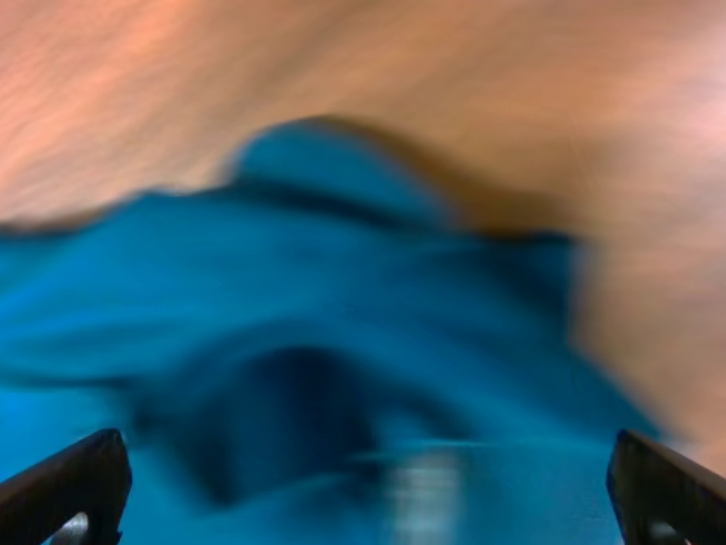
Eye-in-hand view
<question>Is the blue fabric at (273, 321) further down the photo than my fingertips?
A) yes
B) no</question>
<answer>B) no</answer>
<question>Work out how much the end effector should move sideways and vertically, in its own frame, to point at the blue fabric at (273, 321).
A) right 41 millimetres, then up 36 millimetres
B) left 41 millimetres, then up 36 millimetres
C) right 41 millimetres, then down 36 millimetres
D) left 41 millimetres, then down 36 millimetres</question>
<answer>D) left 41 millimetres, then down 36 millimetres</answer>
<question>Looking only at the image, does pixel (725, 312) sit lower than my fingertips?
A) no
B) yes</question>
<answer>A) no</answer>
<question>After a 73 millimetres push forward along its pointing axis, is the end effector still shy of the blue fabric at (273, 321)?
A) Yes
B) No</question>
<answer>A) Yes</answer>
